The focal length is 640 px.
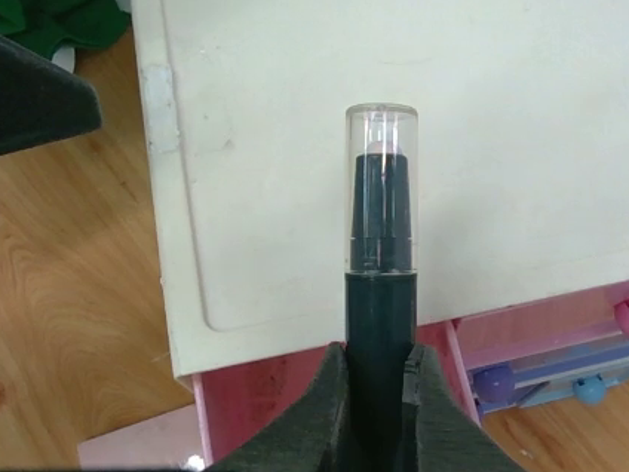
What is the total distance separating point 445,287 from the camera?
0.584 ft

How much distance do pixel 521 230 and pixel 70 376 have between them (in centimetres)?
33.0

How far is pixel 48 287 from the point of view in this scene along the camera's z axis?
448 millimetres

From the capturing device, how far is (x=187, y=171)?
0.199 m

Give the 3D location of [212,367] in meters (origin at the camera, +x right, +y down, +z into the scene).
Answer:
(-0.026, 0.035, 0.171)

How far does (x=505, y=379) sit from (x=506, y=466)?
0.731ft

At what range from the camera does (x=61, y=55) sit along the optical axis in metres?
0.498

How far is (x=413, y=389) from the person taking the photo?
0.360 feet

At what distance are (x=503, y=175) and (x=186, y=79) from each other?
4.12 inches

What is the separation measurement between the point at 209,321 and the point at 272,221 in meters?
0.034

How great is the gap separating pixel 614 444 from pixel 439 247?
279 mm

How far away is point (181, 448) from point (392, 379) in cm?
29.4

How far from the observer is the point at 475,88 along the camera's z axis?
20.8cm

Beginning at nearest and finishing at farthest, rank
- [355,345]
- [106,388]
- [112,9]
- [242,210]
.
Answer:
[355,345] → [242,210] → [106,388] → [112,9]

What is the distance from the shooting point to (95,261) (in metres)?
0.454

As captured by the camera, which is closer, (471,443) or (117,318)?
(471,443)

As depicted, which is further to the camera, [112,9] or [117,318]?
[112,9]

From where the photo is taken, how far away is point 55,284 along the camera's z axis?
448 mm

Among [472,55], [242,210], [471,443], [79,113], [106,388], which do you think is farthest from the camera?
[106,388]

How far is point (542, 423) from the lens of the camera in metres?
0.386

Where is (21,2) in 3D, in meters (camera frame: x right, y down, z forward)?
(-0.194, -0.156, 0.475)

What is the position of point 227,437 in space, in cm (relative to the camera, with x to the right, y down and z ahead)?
(-2.4, 5.8, 18.7)

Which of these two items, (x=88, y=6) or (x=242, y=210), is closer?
(x=242, y=210)
